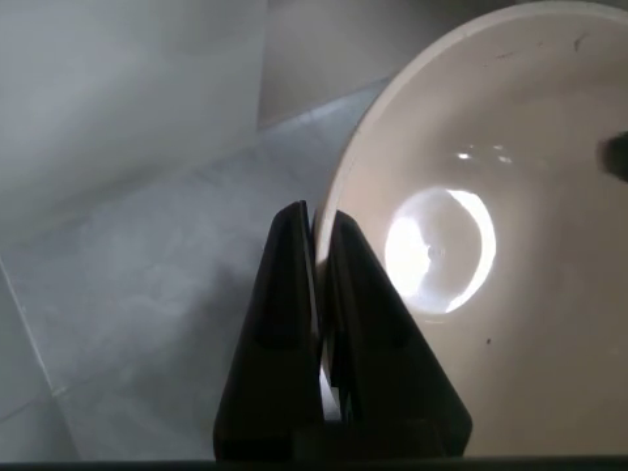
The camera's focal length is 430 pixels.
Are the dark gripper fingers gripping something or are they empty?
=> They are closed around the rim of a pale, round dish.
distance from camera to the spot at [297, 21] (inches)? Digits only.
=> 25.6
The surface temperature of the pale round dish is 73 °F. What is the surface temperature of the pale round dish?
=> Its surface temperature is 73 °F.
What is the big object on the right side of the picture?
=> A cream-coloured bowl
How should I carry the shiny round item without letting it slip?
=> Keep a firm but gentle hold on its rim and move it slowly so that it doesn't tilt or drop.
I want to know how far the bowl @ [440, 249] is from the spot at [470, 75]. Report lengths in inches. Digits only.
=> 2.7
